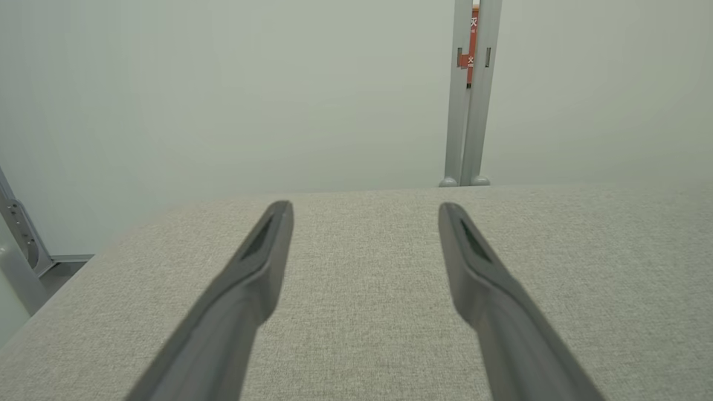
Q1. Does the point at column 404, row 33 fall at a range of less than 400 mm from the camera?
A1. no

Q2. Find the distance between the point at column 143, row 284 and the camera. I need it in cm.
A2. 33.2 cm

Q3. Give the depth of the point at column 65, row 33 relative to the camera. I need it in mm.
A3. 638 mm

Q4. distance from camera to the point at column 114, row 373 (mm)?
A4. 247 mm

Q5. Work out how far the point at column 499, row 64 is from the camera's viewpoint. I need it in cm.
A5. 66.8 cm

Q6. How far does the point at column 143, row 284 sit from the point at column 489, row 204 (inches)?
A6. 14.5 in

